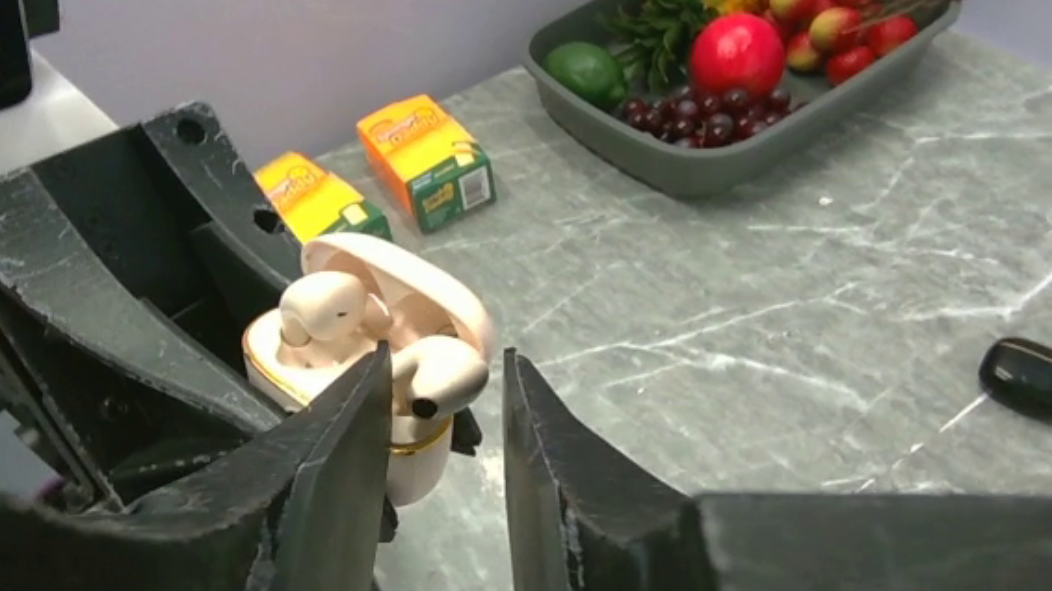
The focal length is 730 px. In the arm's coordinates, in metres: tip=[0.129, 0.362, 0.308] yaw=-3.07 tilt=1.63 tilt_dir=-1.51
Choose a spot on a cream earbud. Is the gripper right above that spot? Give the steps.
Cream earbud: pixel (443, 374)
Where the gripper would land: (444, 372)
Error right in the picture ≈ 0.001 m
Error up in the picture ≈ -0.004 m
Picture right, in the arm's axes = (cos(yaw), sin(yaw)) = (cos(-3.07), sin(-3.07)) = (-0.997, -0.072)
Picture up, in the arm's axes = (-sin(yaw), cos(yaw)) = (0.072, -0.997)
Move = error right * picture right + error up * picture up = 0.001 * (-0.997, -0.072) + (-0.004) * (0.072, -0.997) = (-0.001, 0.004) m
Target = tip + move = (0.129, 0.362) + (-0.001, 0.004) = (0.128, 0.366) m
Distance to move = sqrt((-0.001)^2 + 0.004^2) = 0.004 m
Lined up (within 0.02 m)? 0.004 < 0.02, so yes
